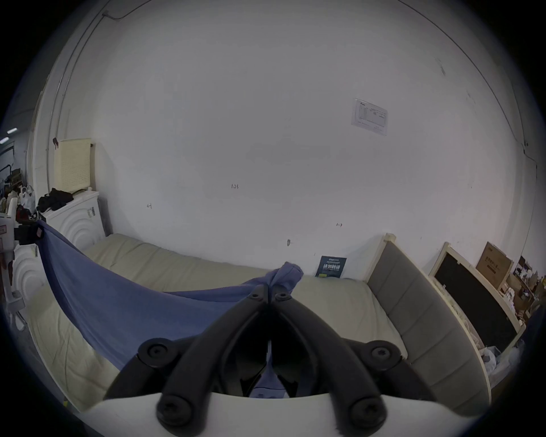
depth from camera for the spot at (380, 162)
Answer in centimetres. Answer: 73.7 centimetres.
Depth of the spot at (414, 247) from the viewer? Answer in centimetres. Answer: 89.3 centimetres.
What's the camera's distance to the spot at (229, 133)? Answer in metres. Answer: 0.745 metres.
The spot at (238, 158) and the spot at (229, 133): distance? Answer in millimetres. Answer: 146 millimetres.
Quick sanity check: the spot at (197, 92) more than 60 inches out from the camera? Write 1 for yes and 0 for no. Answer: 0
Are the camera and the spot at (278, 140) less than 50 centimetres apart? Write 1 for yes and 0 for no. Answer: 0
